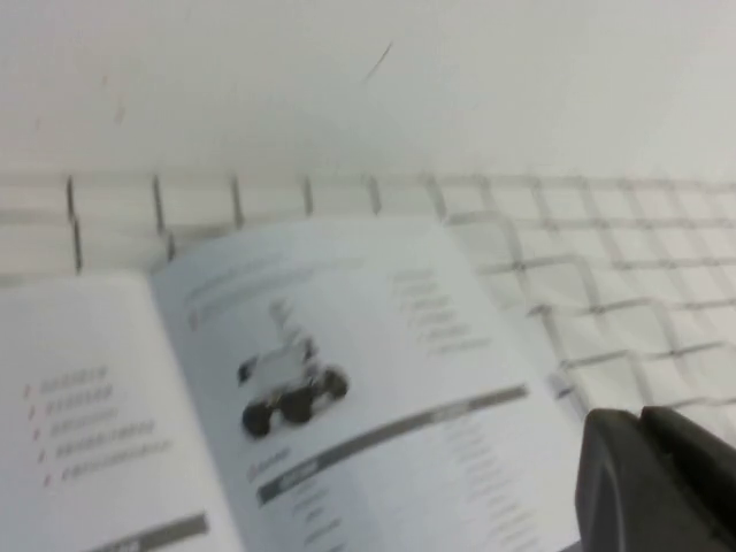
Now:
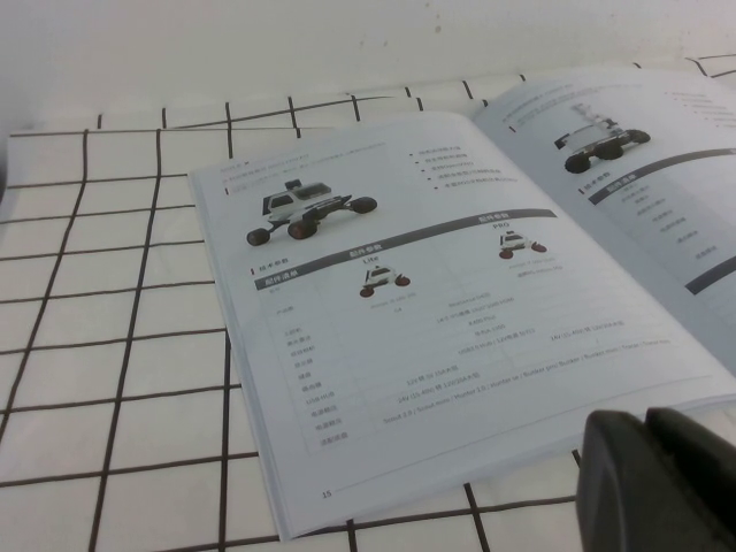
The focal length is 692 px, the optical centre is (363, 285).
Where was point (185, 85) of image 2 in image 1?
out of view
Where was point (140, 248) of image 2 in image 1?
out of view
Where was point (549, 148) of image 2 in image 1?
[231, 376]
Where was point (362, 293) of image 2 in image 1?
out of view
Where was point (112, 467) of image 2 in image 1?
out of view
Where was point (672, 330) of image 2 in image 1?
out of view
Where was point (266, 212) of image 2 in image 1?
out of view
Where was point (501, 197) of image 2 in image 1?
[140, 497]
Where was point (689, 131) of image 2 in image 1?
[394, 371]
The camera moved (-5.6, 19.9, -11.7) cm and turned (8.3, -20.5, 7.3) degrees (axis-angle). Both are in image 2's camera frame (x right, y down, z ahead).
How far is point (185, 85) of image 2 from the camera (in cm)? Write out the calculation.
Same point in image 1: out of view, so can't triangulate
Estimated depth ~ 55.0 cm
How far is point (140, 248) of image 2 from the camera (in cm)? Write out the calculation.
Same point in image 1: out of view, so can't triangulate
Estimated depth ~ 43.1 cm
